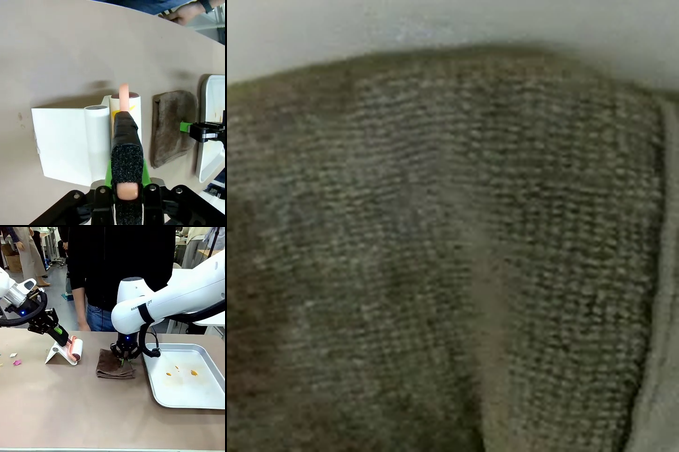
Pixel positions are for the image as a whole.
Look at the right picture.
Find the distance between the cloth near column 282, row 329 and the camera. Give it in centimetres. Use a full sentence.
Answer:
The cloth near column 282, row 329 sits 13.2 centimetres from the camera.
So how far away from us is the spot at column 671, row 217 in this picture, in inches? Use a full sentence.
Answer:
In this image, the depth of the spot at column 671, row 217 is roughly 4.4 inches.
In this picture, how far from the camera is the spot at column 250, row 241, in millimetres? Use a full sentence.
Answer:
The spot at column 250, row 241 has a depth from the camera of 127 millimetres.
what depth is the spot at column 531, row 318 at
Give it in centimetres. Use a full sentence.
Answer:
Seen from the camera, the spot at column 531, row 318 lies at a depth of 11.7 centimetres.
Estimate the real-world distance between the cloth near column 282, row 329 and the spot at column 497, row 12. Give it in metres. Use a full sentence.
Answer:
The straight-line distance between the cloth near column 282, row 329 and the spot at column 497, row 12 is 0.062 metres.
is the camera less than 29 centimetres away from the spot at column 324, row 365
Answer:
Yes
